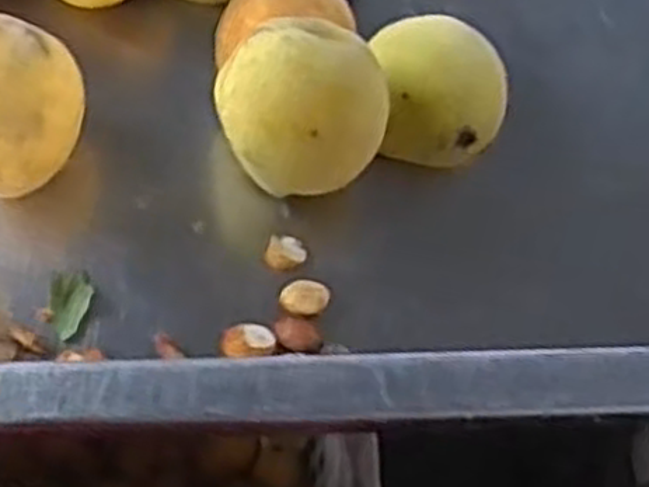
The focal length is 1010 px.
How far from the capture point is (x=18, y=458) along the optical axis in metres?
0.582

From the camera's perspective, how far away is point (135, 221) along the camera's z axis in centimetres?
39.5

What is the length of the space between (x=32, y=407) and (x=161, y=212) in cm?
11.3

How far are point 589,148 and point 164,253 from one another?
0.603 ft

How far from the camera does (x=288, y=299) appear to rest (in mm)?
387

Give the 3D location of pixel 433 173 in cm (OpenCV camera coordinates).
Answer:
(4.5, -2.9, 42.3)

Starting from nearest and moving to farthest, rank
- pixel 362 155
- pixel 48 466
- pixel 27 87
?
pixel 27 87, pixel 362 155, pixel 48 466

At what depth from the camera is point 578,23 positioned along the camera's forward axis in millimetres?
468

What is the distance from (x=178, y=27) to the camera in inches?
17.33

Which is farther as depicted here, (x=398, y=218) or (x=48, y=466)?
(x=48, y=466)

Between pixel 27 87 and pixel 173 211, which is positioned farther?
pixel 173 211

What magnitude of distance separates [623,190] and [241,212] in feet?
0.515

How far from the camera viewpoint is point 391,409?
0.325 metres

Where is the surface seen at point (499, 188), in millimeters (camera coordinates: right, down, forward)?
(72, -23, 430)

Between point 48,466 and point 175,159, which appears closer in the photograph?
point 175,159

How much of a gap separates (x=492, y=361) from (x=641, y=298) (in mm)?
105

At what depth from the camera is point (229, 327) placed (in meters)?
0.380

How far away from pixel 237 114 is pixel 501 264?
126 mm

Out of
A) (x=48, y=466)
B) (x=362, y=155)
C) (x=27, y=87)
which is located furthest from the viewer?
(x=48, y=466)

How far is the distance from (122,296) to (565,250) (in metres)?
0.178

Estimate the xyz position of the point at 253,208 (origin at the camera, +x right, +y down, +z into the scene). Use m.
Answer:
(-0.029, -0.014, 0.404)

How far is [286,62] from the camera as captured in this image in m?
0.354

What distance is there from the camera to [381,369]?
0.329 metres
